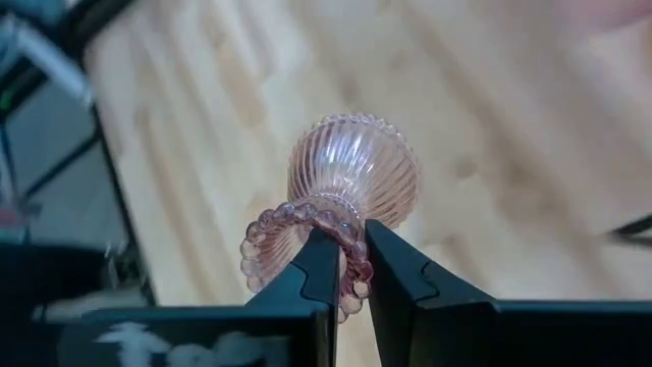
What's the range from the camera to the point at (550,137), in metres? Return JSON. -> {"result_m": 0.323}
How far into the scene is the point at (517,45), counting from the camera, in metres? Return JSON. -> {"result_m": 0.344}
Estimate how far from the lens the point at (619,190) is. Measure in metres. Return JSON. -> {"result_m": 0.298}
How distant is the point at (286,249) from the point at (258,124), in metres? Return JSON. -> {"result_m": 0.363}
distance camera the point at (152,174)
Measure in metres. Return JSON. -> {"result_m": 0.509}
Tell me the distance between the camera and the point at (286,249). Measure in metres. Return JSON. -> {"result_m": 0.110}
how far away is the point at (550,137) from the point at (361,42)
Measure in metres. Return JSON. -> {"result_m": 0.235}
